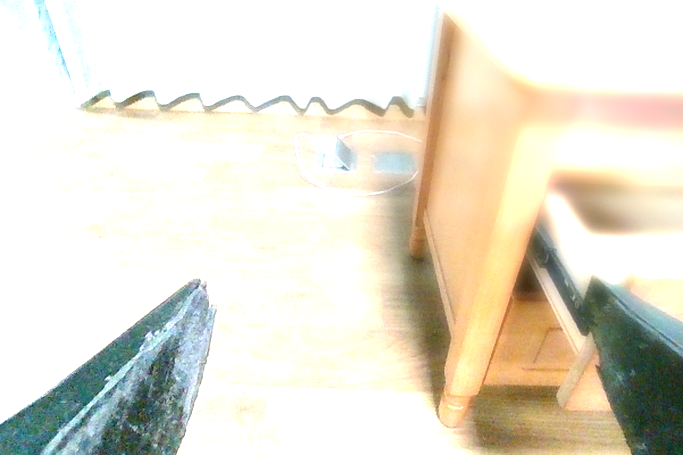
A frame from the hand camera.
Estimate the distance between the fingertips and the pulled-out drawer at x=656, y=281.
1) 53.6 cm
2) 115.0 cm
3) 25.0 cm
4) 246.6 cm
3) 25.0 cm

